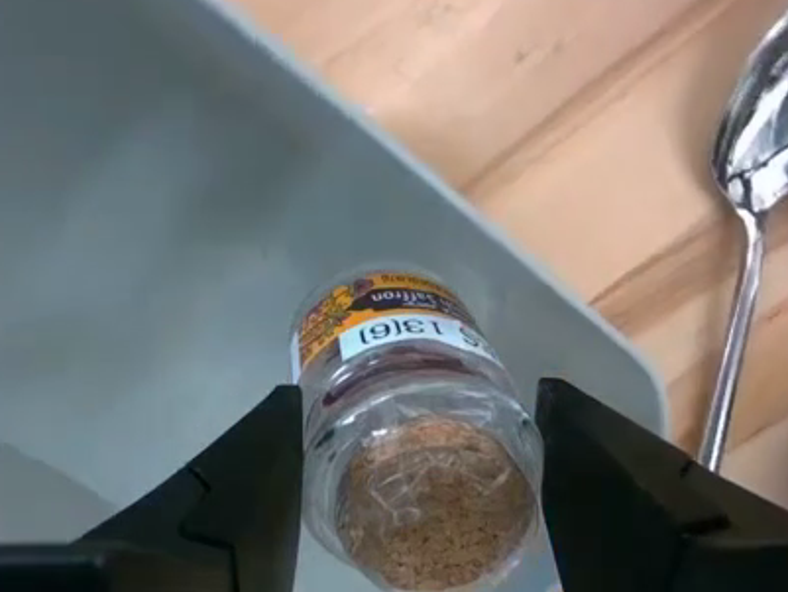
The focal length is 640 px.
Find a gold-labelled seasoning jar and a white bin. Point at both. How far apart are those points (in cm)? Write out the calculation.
Gold-labelled seasoning jar: at (421, 480), depth ≈ 8.8 cm
White bin: at (50, 183), depth ≈ 16.6 cm
Offset across the image ≈ 10.5 cm
Depth offset = 16.6 - 8.8 = 7.8 cm
Total distance = √(offset across the image² + depth offset²) = √(10.5² + 7.8²) = 13.1 cm
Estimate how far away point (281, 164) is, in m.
0.17
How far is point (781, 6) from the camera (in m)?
0.18
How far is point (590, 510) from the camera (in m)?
0.08
